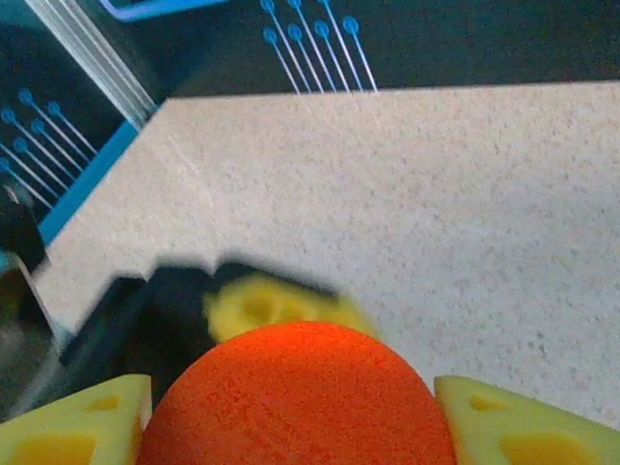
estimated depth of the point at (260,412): 7.9 cm
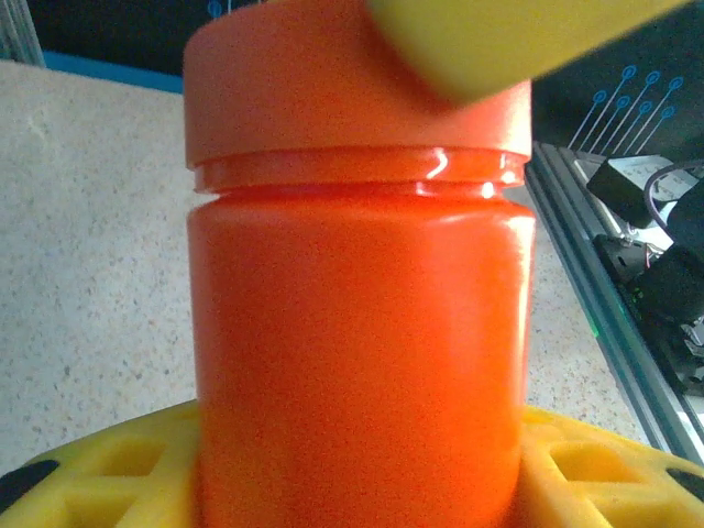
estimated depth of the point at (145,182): 41.9 cm
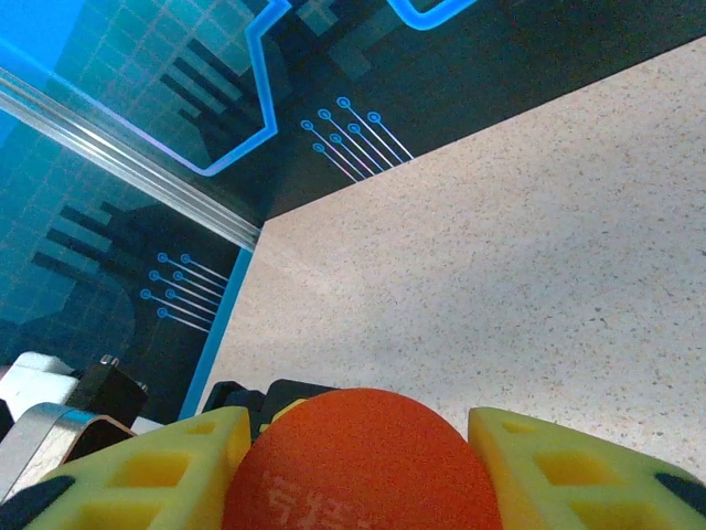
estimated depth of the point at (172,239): 80.3 cm
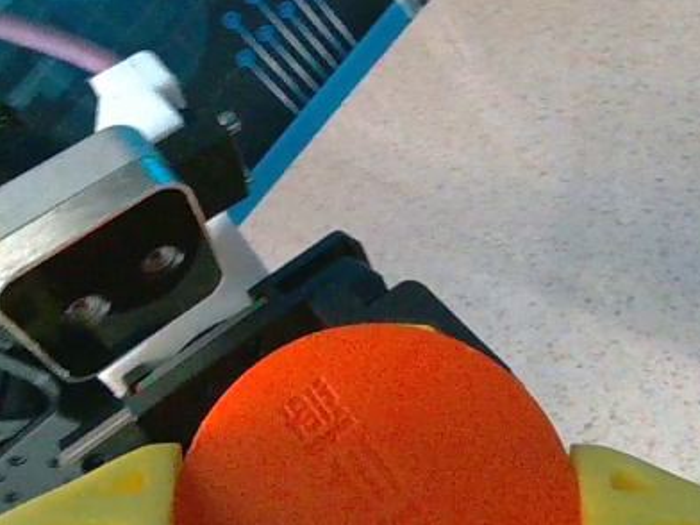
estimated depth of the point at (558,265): 47.5 cm
